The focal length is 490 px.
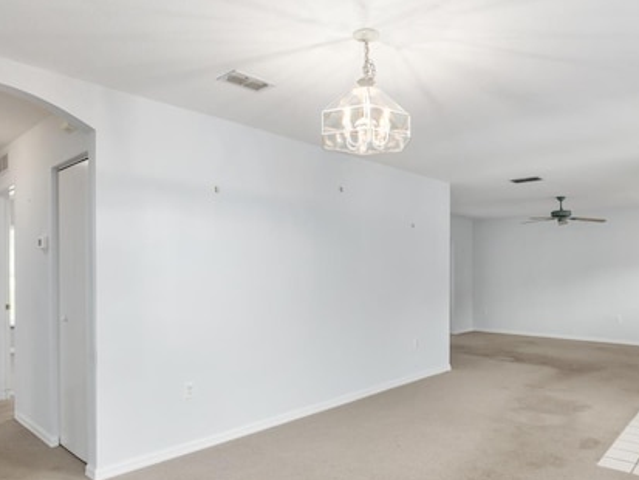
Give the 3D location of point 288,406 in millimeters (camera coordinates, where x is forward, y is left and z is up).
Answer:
(4206, 259, -1448)

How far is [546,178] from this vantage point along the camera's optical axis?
5.77m

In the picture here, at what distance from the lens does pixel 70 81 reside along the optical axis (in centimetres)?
317

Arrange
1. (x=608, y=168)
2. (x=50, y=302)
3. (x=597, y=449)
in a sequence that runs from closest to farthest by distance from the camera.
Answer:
(x=597, y=449) → (x=50, y=302) → (x=608, y=168)

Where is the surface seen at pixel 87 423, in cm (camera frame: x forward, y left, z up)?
(339, 155, -124)

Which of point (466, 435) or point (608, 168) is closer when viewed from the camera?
point (466, 435)

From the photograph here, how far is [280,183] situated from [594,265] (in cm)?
694

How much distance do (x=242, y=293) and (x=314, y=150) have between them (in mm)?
1505

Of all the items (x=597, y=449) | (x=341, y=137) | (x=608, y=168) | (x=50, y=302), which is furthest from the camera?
(x=608, y=168)

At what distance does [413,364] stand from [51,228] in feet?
12.6

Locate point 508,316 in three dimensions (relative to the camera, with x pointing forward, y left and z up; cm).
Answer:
(963, -387, -157)

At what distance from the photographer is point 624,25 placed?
2.22 meters

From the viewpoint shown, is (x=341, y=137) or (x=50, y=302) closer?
(x=341, y=137)

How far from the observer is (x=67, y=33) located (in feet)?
8.42

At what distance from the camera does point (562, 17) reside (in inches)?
85.5

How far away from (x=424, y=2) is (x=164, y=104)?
212cm

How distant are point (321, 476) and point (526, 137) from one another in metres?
3.11

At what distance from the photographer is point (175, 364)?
3.53 m

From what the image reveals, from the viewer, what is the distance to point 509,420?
13.3ft

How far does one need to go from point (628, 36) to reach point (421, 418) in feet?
10.5

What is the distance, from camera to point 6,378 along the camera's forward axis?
17.2 feet

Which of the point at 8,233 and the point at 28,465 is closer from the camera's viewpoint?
the point at 28,465

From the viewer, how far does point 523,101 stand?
3.23 meters
